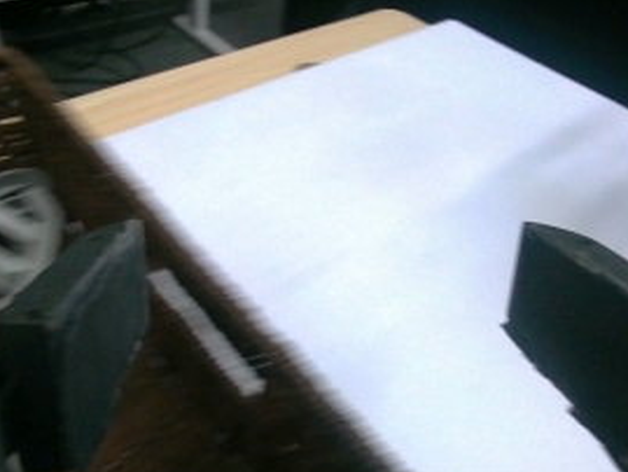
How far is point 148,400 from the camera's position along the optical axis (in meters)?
0.27

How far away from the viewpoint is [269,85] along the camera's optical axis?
50.8 cm

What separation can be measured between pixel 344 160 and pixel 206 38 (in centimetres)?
162.6

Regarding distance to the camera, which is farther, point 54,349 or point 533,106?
point 533,106

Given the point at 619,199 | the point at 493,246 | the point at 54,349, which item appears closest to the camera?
the point at 54,349

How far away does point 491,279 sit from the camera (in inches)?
14.80

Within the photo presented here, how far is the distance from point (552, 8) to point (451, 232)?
712 millimetres

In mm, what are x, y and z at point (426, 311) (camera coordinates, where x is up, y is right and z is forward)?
(-51, 74, 346)

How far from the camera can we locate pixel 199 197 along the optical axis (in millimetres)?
384

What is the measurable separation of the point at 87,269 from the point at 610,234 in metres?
0.46

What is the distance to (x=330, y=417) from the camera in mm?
160

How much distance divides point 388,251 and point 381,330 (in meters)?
0.07

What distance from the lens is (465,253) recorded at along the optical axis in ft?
1.28

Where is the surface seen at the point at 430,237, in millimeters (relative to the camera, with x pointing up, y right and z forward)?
(-1, 89, 396)

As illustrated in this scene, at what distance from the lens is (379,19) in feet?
2.31

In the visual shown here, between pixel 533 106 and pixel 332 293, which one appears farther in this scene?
pixel 533 106

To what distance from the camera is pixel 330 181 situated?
1.390 ft

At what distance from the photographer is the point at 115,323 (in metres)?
0.08

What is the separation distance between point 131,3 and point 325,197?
6.440ft

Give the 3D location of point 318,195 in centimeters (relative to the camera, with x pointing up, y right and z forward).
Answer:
(3.3, 0.3, 40.9)

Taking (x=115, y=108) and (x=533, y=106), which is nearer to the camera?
(x=115, y=108)

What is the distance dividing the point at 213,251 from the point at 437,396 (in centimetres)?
17.2

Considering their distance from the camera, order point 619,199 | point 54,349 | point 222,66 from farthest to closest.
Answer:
point 222,66, point 619,199, point 54,349
